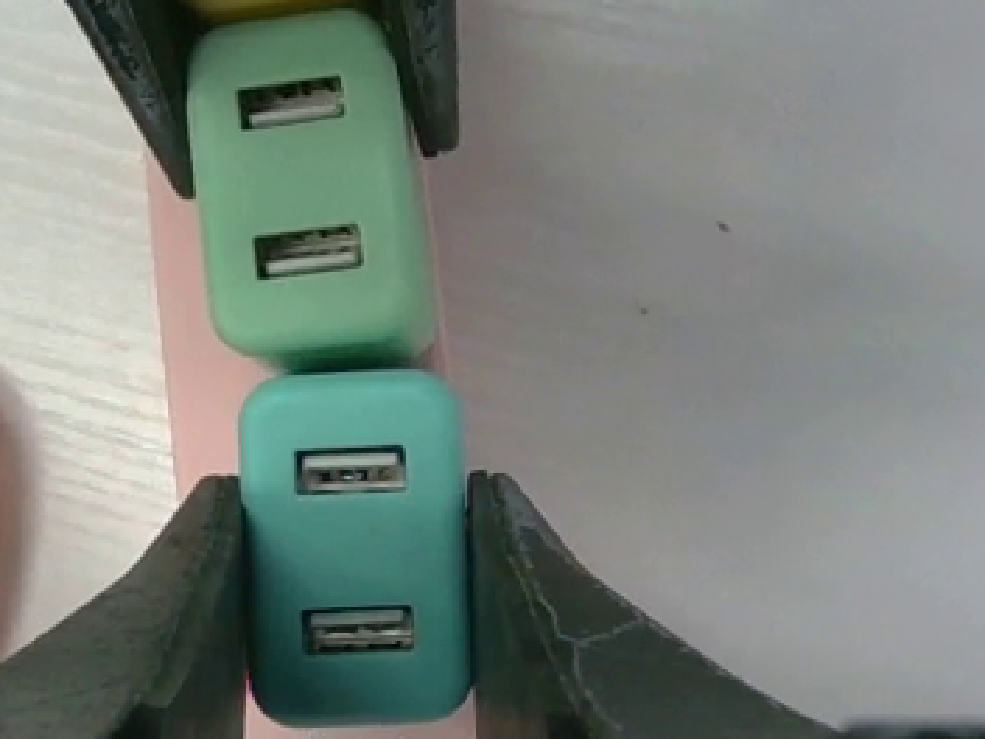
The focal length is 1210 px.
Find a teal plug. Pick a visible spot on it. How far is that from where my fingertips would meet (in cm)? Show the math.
Where the fingertips would meet: pixel (361, 496), depth: about 15.0 cm
Teal plug: pixel (353, 547), depth: about 13.6 cm
Ahead = object depth - fingertip depth = 13.6 - 15.0 = -1.4 cm
Right of the fingertips: about -0.1 cm
Down from the fingertips: about 0.4 cm
Total distance = sqrt(ahead^2 + right^2 + down^2) = sqrt((-1.4)^2 + (-0.1)^2 + 0.4^2) = 1.5 cm
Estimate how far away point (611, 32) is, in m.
0.215
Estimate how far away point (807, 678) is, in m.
0.219
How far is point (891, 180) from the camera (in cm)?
21.2
